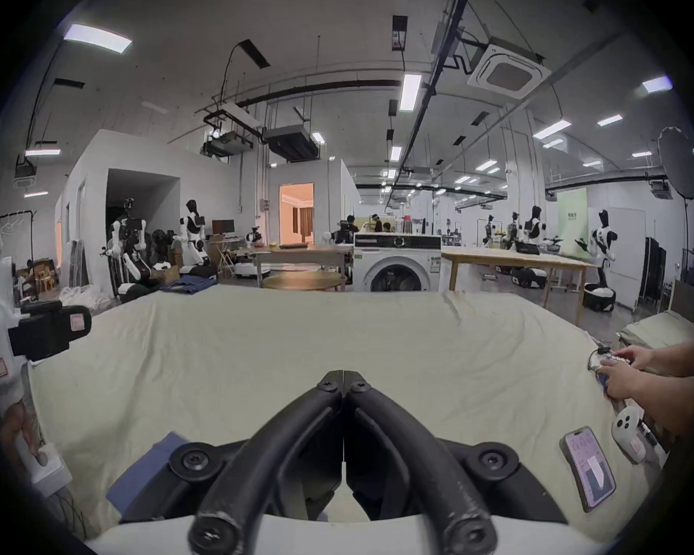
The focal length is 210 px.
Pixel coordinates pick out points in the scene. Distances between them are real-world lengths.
Q1. Quick check: how far is point (215, 187) from point (371, 114)? Write numbers in words.
A1. Nineteen feet.

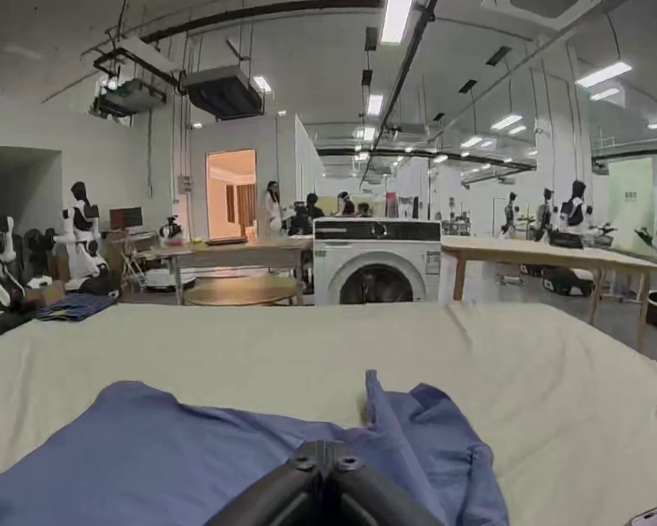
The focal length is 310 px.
Q2. Quick check: how far is point (92, 504) from point (522, 439)? Write numbers in words.
A2. Two feet.

